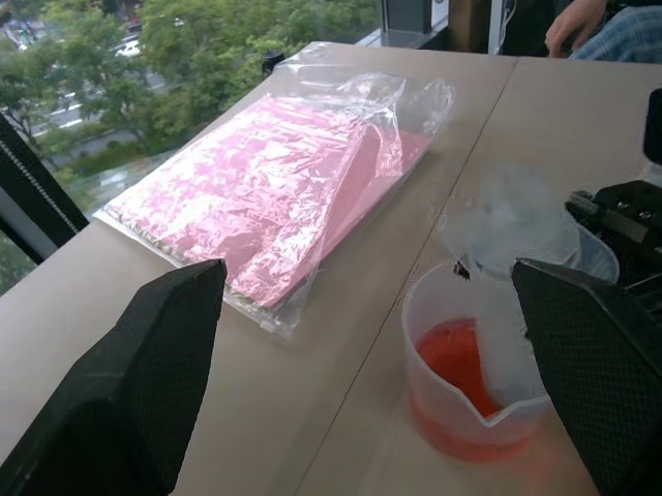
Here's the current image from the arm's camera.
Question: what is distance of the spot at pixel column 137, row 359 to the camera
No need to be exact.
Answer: The spot at pixel column 137, row 359 sits about 60 mm away.

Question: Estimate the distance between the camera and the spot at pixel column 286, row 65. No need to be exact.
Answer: About 662 mm from the camera.

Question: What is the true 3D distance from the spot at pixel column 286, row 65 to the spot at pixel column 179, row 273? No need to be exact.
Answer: Estimated: 655 mm.

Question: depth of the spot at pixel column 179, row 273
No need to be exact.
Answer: Approximately 84 mm.

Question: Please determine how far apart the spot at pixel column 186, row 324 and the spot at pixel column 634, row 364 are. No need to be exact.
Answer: Estimated: 74 mm.

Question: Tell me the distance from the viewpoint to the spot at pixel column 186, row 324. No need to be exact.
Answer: Approximately 76 mm.

